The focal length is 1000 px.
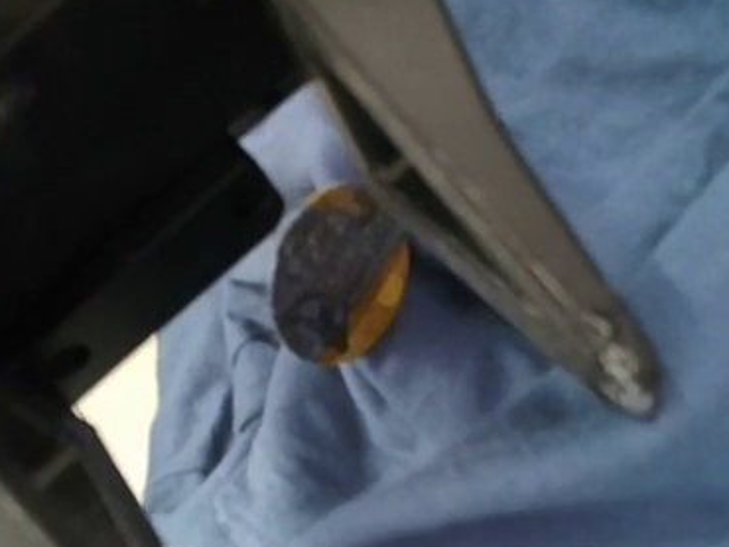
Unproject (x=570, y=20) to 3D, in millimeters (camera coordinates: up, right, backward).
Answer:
(81, 66, -315)

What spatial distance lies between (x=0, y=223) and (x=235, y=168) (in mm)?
38

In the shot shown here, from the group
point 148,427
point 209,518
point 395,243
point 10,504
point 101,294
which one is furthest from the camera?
point 148,427

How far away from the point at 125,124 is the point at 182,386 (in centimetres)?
22.4

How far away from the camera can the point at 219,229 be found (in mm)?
160

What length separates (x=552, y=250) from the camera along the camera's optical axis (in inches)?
4.27

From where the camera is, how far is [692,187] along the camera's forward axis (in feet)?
0.818

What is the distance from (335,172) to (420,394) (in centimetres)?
5.7

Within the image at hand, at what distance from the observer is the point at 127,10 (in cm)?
12.3

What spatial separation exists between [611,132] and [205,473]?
0.168 m

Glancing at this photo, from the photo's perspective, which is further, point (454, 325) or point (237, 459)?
point (237, 459)

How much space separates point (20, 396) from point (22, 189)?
31 mm

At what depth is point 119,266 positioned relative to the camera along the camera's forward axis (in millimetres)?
151

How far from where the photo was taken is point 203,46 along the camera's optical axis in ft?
0.446

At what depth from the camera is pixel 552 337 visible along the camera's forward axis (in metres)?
0.121

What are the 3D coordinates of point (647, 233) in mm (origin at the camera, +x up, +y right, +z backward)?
(11, 72, -252)

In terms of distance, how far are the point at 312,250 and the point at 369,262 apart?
18 millimetres

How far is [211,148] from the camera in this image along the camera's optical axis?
153 millimetres

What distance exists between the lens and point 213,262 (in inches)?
6.49

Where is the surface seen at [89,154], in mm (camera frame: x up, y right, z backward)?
(17, -38, -136)

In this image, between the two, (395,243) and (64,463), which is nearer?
(64,463)

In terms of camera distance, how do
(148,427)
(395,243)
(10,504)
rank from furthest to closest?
(148,427) → (395,243) → (10,504)

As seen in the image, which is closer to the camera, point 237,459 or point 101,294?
point 101,294
